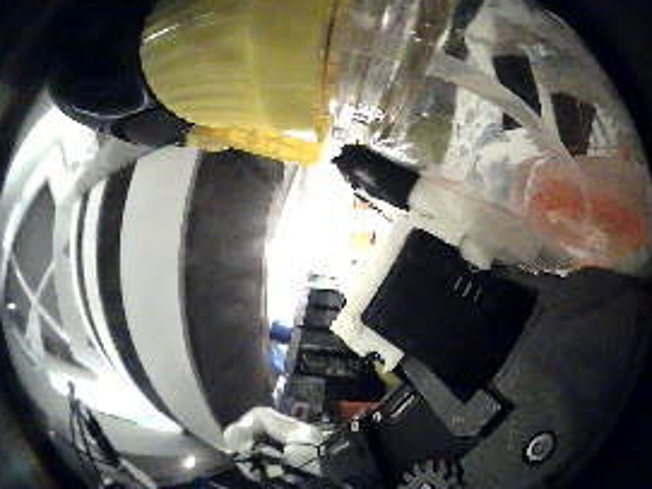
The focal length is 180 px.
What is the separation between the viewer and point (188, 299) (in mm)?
1443

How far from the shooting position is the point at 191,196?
140.2cm

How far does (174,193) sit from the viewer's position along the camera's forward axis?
1341 mm

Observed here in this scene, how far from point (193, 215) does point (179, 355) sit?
140.6 centimetres

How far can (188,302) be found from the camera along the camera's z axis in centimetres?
143.8

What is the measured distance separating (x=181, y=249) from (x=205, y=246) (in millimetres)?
304

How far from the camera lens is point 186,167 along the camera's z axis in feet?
4.43

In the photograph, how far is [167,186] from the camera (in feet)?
4.40

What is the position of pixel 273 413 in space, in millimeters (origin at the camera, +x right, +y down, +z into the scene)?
(-166, 515, 410)

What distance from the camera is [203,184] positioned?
152.1 cm

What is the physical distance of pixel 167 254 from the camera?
1323 mm

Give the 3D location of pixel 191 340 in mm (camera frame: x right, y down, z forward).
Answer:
(-1367, 952, 1419)

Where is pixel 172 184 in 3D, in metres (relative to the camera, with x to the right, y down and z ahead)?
(-1.443, -0.583, 1.344)

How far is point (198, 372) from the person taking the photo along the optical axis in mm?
1438
